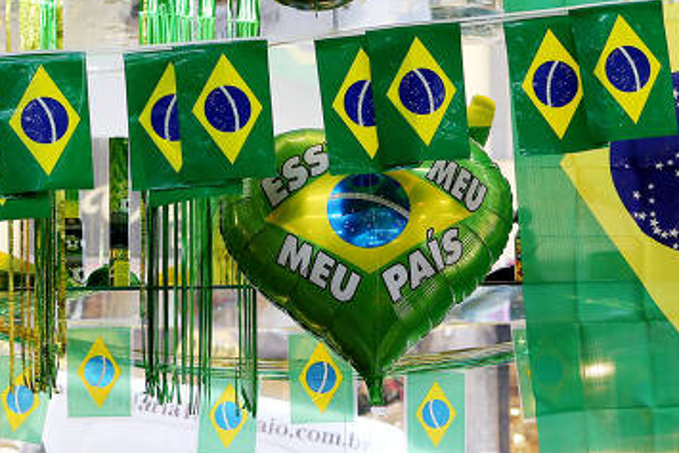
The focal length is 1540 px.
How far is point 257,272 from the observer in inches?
159

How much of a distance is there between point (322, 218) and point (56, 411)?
379 cm

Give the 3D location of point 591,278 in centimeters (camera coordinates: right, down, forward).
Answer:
(76, 16, 463)

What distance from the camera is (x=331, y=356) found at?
6.21 meters

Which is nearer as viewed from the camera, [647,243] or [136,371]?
[647,243]

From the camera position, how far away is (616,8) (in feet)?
11.3

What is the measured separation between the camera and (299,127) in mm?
5725

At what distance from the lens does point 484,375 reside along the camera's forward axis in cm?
688

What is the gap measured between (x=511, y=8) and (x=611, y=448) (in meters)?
1.37

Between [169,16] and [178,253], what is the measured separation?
0.72 meters

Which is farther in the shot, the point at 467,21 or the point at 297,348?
the point at 297,348

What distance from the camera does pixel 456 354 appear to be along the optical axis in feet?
20.1

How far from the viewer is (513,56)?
3.55 metres

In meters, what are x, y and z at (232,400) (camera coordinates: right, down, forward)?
(-0.45, 0.73, 6.42)

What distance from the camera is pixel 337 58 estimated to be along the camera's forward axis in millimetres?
3530

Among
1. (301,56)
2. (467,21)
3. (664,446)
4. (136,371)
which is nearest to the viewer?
(467,21)

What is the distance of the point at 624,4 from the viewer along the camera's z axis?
11.3ft

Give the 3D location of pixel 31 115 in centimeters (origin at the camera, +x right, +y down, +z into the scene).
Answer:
(-70, -25, 352)

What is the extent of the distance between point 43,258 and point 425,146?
5.32ft

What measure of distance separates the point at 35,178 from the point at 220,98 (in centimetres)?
46

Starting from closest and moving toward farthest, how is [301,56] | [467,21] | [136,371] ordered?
[467,21]
[301,56]
[136,371]

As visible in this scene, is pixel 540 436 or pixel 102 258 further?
pixel 102 258

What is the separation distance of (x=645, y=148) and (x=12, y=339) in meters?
2.05
